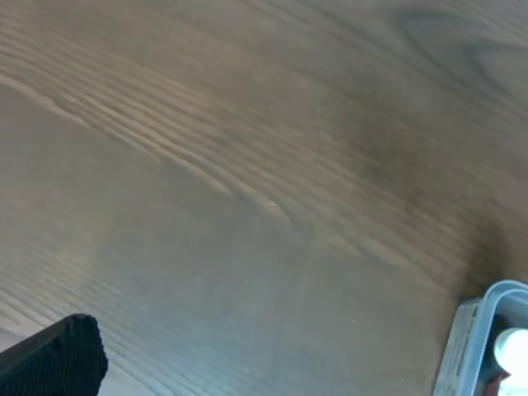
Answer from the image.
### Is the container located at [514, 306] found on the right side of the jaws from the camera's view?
Yes

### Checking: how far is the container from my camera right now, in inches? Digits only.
13.7

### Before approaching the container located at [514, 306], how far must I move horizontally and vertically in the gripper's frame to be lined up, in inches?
5.8 right, 6.8 down

